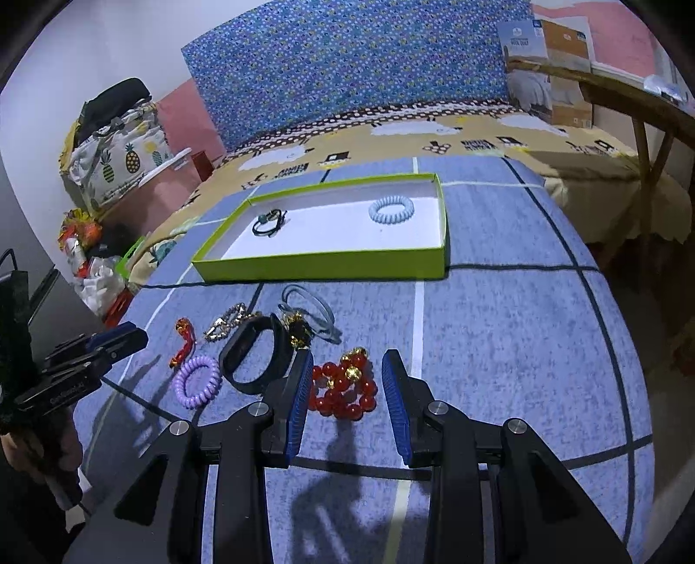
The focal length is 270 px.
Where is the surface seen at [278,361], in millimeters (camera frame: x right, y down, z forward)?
(-48, 50, 182)

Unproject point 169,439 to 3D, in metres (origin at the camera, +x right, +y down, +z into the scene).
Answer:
(-0.051, 0.043, 0.057)

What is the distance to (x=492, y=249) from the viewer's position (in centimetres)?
21.9

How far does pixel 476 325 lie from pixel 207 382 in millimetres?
211

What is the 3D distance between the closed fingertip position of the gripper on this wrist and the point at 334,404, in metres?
0.041

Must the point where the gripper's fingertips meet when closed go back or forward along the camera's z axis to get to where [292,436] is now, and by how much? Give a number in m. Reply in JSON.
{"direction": "back", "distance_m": 0.057}

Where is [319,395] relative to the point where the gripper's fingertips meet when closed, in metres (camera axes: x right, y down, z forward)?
(-0.018, 0.032, 0.036)

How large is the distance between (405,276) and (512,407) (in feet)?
0.436

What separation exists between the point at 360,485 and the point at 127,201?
1.292 metres

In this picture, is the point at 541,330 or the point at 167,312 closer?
the point at 541,330

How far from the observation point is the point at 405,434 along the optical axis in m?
0.072

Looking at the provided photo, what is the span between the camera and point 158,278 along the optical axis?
346 millimetres

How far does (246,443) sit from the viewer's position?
0.061 meters

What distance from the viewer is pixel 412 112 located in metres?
1.021

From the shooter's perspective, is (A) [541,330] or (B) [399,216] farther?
(B) [399,216]

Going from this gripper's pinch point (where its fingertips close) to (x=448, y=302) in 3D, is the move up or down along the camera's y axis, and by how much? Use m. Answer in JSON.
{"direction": "up", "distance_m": 0.028}

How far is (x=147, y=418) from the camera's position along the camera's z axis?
6.83 inches

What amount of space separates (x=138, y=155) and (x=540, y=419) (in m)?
1.323

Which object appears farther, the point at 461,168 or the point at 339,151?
the point at 339,151

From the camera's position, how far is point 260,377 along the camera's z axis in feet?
0.567

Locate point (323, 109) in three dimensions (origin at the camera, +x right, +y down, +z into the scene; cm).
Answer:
(-11.7, -96.5, 117.4)

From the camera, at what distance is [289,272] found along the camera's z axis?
0.246m

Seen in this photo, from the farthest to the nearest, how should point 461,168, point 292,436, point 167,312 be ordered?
point 461,168, point 167,312, point 292,436

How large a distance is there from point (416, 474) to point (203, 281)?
307 millimetres

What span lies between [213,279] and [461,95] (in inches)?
57.56

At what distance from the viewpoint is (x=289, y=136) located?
1139 millimetres

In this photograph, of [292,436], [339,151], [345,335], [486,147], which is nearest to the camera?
[292,436]
